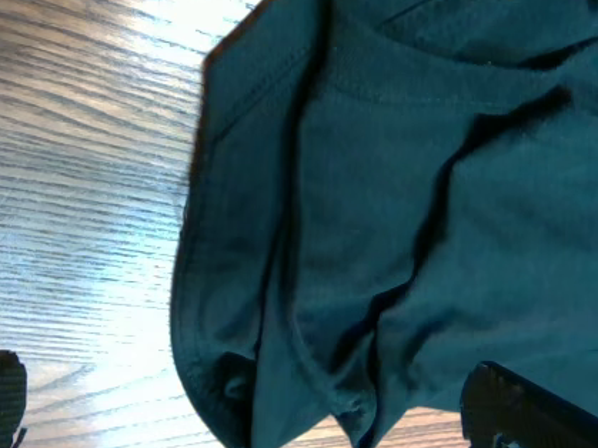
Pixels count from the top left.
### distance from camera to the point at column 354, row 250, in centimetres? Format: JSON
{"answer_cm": 17.4}

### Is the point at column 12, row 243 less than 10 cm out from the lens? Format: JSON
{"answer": false}

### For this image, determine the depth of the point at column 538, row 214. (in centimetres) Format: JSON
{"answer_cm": 19.7}

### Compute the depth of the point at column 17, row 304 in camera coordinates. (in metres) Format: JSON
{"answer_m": 0.161}

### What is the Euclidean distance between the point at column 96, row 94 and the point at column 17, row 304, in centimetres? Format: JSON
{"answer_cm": 8.5}

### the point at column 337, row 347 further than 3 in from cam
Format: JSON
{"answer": true}

